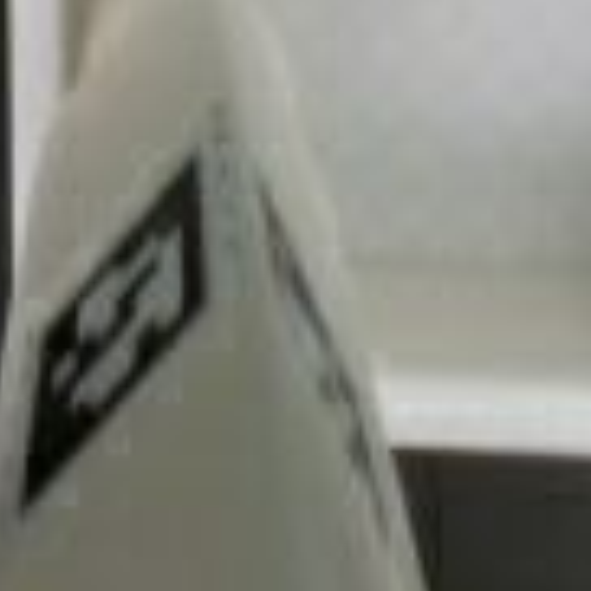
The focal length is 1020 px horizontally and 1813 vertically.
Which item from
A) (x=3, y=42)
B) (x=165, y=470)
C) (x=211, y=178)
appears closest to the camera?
(x=165, y=470)

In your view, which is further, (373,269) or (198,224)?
(373,269)

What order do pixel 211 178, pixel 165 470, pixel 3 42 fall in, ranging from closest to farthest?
1. pixel 165 470
2. pixel 211 178
3. pixel 3 42

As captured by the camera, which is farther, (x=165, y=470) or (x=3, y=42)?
(x=3, y=42)

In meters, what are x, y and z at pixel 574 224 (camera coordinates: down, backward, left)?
(-0.007, -0.192, -0.050)

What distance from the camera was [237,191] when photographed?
10.1 centimetres

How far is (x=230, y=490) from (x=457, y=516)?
134 millimetres

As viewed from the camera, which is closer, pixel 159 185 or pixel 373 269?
pixel 159 185

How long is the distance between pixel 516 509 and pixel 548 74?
50 mm

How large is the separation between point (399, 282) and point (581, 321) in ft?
0.11

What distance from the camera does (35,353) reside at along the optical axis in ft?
0.35

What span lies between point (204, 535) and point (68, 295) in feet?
0.13

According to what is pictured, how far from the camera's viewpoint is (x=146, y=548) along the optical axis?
3.06 inches

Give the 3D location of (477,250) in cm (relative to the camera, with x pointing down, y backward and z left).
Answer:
(-0.5, -19.1, -3.3)

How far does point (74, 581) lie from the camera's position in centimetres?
8.1

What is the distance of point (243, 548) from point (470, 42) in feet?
0.39

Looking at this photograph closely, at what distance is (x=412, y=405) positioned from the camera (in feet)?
0.55

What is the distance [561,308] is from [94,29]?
0.09 m

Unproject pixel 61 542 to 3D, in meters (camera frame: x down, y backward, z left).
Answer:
(0.012, -0.085, 0.019)

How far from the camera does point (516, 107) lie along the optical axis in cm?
18.5

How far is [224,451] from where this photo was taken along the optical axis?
7.9 cm

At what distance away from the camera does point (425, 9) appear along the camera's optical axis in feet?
0.59

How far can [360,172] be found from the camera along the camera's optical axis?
18.4cm
